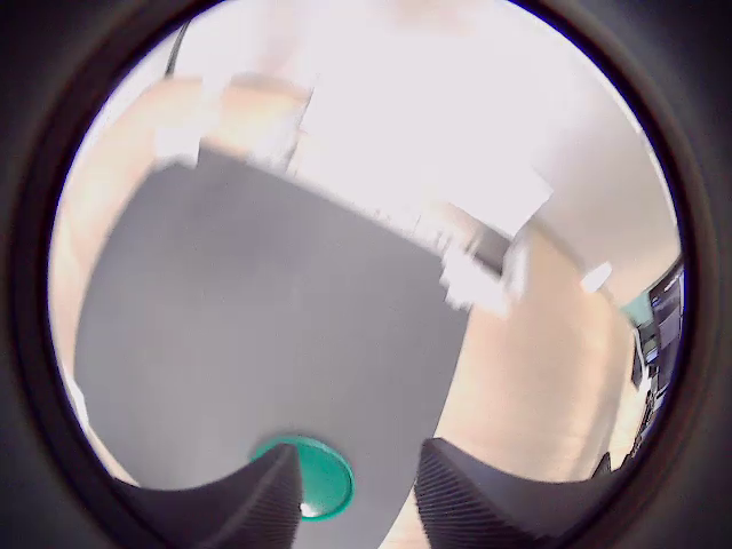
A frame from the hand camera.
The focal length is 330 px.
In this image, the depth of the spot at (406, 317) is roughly 11 inches.
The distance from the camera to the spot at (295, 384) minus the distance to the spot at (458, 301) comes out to -3 inches.
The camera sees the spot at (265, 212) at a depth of 11 inches.
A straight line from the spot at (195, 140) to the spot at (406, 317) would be 12 inches long.
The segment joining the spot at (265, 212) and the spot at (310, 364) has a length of 6 inches.
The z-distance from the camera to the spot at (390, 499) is 9 inches.
